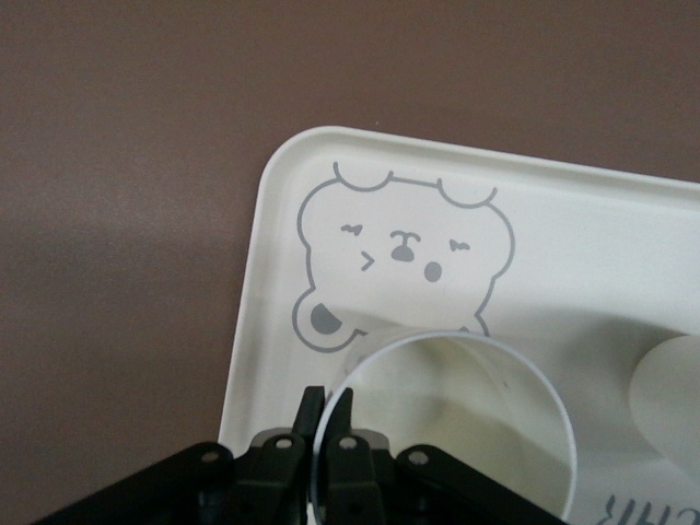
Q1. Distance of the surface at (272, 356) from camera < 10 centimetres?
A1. No

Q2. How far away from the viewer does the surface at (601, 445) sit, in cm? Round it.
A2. 20 centimetres

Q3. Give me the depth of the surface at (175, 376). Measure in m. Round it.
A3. 0.21 metres

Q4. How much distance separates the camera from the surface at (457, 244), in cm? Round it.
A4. 20 centimetres

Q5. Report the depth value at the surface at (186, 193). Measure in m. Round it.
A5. 0.21 metres

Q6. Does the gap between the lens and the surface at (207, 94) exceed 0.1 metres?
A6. Yes

